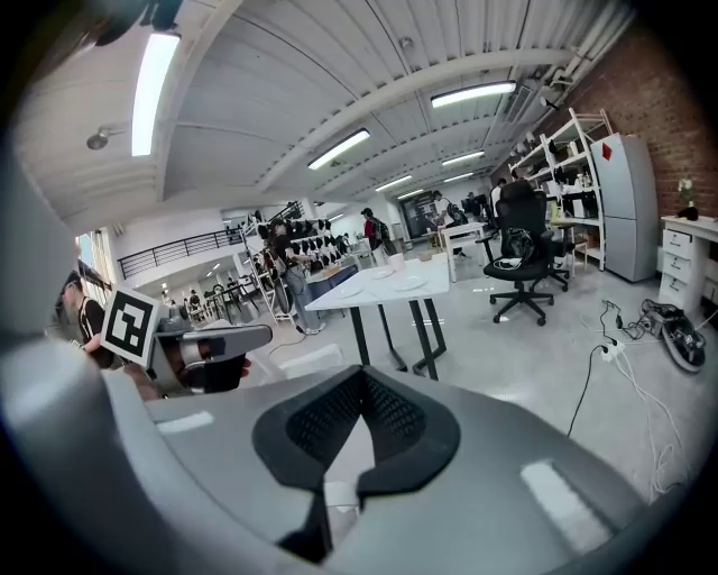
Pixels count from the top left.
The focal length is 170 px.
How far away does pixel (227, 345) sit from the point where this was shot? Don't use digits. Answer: Fifteen centimetres
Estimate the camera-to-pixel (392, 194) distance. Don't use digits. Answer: Five hundred forty-three centimetres
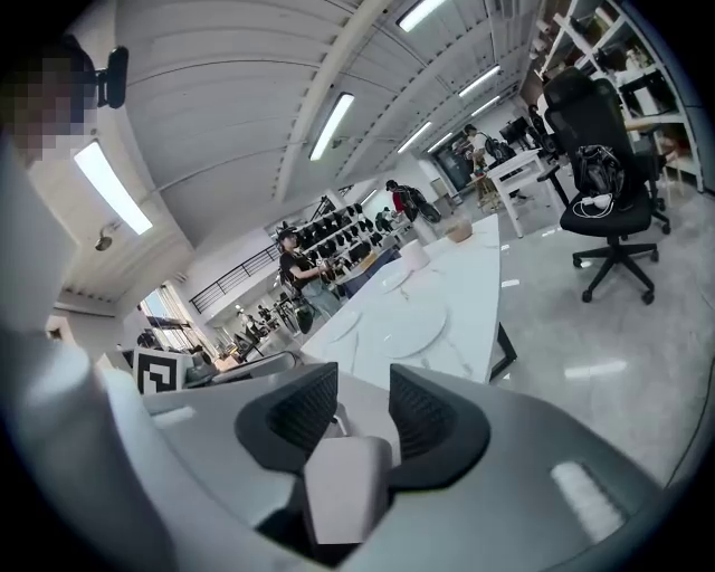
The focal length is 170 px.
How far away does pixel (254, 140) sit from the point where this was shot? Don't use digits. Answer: One hundred fifty-eight centimetres
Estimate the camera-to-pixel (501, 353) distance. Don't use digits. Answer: Seventy-six centimetres
